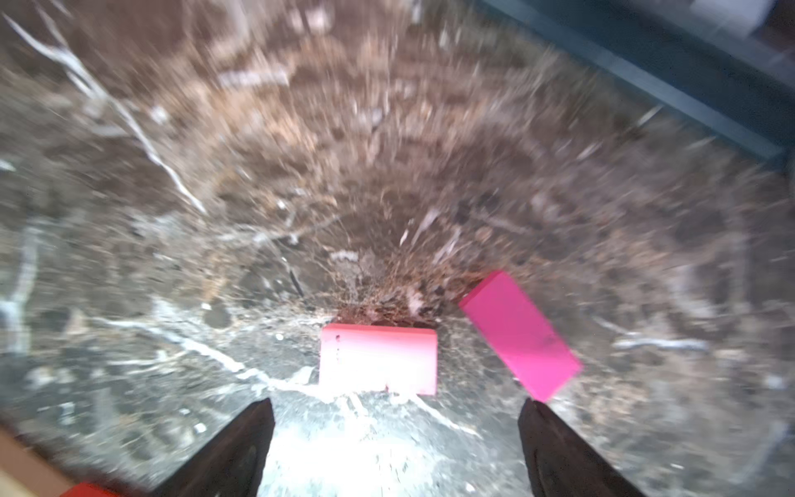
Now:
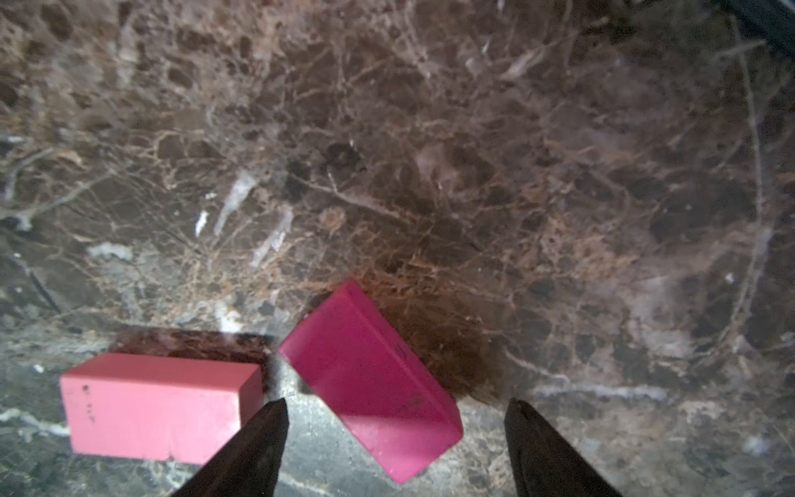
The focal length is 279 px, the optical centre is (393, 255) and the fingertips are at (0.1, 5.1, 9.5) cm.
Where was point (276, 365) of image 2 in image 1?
[444, 330]
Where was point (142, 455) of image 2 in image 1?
[367, 386]
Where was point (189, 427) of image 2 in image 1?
[402, 364]
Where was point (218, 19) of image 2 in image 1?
[424, 132]
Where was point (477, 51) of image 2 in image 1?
[563, 145]
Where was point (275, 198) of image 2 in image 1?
[450, 222]
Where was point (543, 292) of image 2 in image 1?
[614, 276]
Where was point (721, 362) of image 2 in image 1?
[734, 320]
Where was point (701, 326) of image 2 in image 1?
[716, 296]
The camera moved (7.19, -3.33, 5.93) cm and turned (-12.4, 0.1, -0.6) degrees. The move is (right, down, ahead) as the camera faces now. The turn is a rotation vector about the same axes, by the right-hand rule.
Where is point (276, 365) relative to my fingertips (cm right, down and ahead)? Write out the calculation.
Same point in image 1: (444, 330)
Lens distortion: small
With the camera's turn undone = (444, 330) rotated by (12.4, -0.1, 0.6) degrees = (441, 268)
Parallax in x = 441 − 276 = 165 px
Pixels from centre = 441 − 393 = 48 px
Depth = (focal length × move right − pixels from centre × move ahead) / parallax = (279 × 7.19 − 48 × 5.93) / 165 = (2006.01 − 284.64) / 165 = 1721.37 / 165 = 10.4 cm
Right of the camera ≈ -4.4 cm
Down from the camera ≈ 3.8 cm
Offset = (right, down, depth) − fingertips = (-4.4, 3.8, 10.4) − (0.1, 5.1, 9.5) = (-4.5, -1.3, 0.9) cm
Between the fingers? maybe
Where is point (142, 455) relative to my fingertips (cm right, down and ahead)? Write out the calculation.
Same point in image 1: (367, 386)
Lens distortion: small
With the camera's turn undone = (367, 386) rotated by (12.4, -0.1, 0.6) degrees = (367, 318)
Parallax in x = 367 − 142 = 225 px
Pixels from centre = 367 − 393 = -26 px
Depth = (focal length × move right − pixels from centre × move ahead) / parallax = (279 × 7.19 − (-26) × 5.93) / 225 = (2006.01 − (-154.18)) / 225 = 2160.19 / 225 = 9.6 cm
Right of the camera ≈ -8.7 cm
Down from the camera ≈ 6.4 cm
Offset = (right, down, depth) − fingertips = (-8.7, 6.4, 9.6) − (0.1, 5.1, 9.5) = (-8.8, 1.3, 0.1) cm
Between the fingers? no
